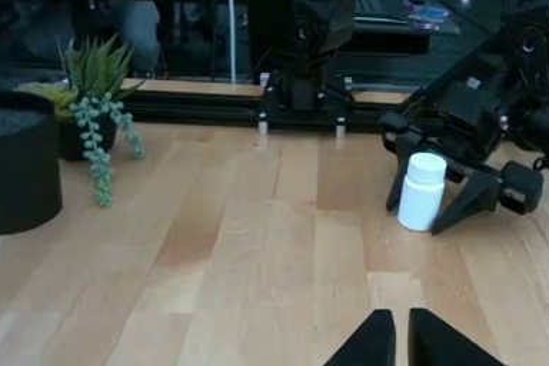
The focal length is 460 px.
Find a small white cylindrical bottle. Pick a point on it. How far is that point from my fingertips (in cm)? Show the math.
Where the fingertips would meet: at (387, 332), depth ≈ 11.0 cm
Small white cylindrical bottle: at (423, 180), depth ≈ 43.4 cm
Ahead = object depth − fingertip depth = 43.4 − 11.0 = 32.4 cm
Right of the fingertips ≈ 6.4 cm
Down from the fingertips ≈ -8.5 cm
Straight-line distance = √(ahead² + right² + down²) = √(32.4² + 6.4² + (-8.5)²) = 34.1 cm
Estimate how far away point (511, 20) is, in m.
0.439
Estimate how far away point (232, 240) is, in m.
0.433
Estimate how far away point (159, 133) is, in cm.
59.9
